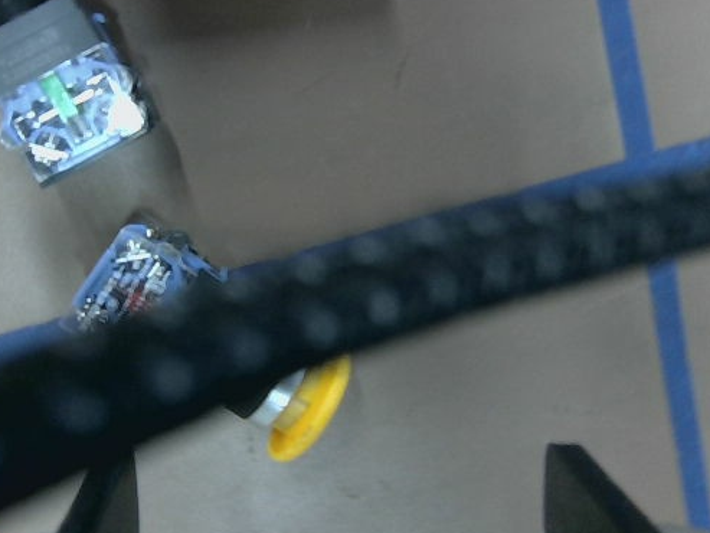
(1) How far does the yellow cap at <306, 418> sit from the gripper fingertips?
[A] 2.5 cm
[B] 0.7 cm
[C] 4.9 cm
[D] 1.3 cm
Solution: A
